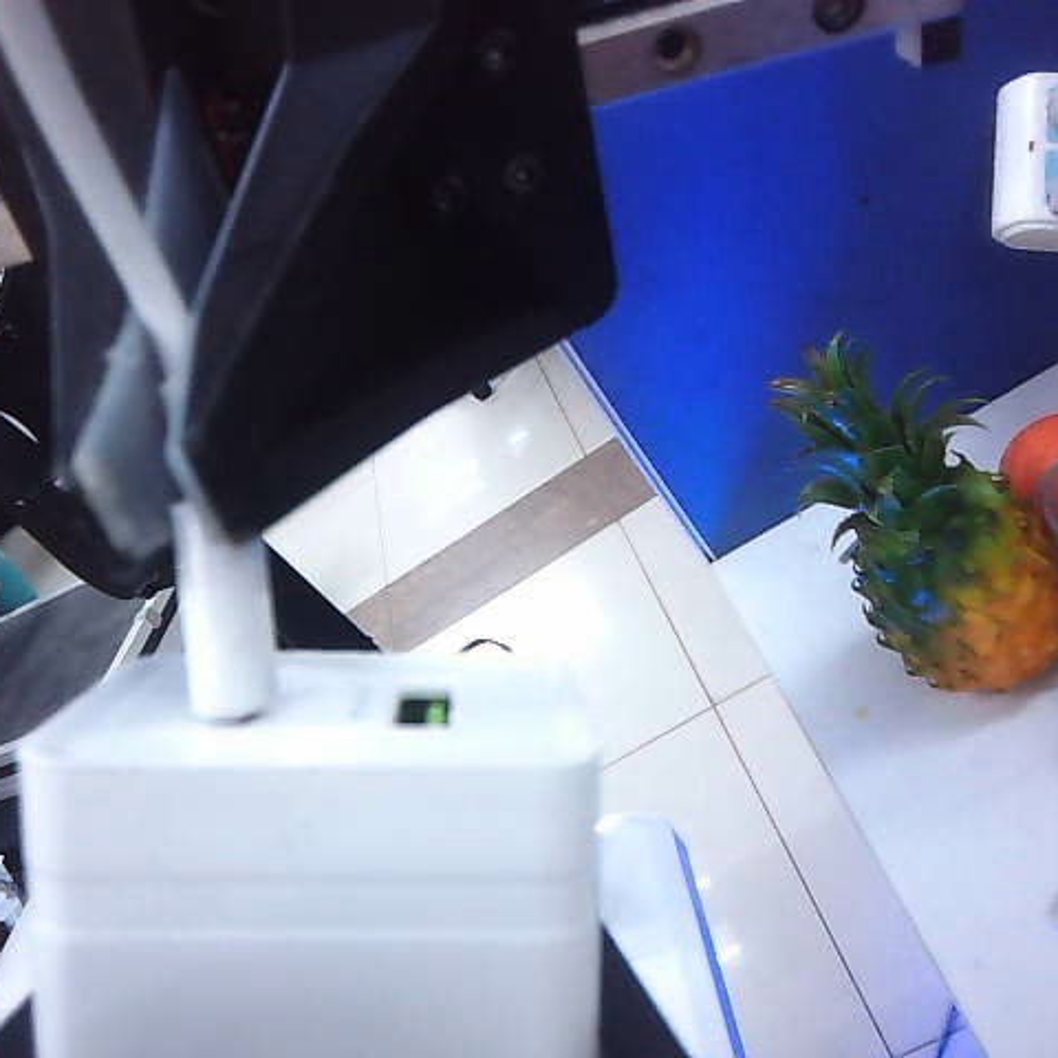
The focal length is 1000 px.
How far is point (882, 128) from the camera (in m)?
0.604
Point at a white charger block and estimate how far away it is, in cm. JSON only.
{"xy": [327, 876], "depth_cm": 7.9}
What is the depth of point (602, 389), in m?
0.680
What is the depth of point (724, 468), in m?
0.728
